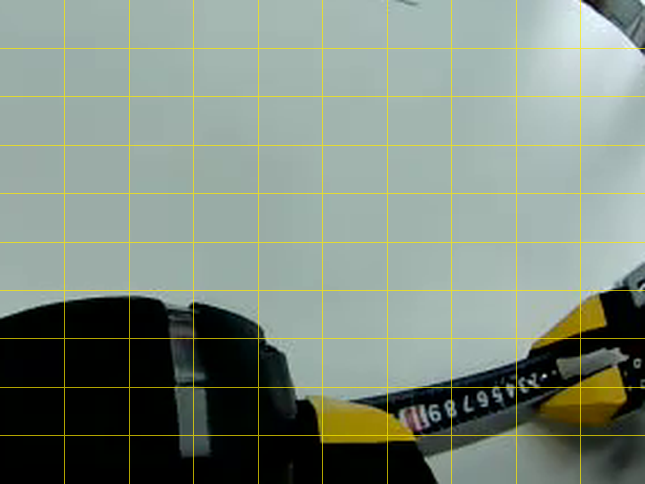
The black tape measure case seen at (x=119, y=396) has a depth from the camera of 7.8 centimetres.
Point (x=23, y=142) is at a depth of 18.7 centimetres.
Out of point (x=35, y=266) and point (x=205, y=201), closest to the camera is point (x=35, y=266).
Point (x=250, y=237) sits 21.2 centimetres from the camera.
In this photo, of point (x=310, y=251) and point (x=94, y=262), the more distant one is point (x=310, y=251).
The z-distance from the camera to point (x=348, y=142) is 28.1 centimetres.
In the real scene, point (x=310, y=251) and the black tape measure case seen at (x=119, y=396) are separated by 14.8 centimetres, point to point.
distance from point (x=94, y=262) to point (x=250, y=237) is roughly 7.0 centimetres
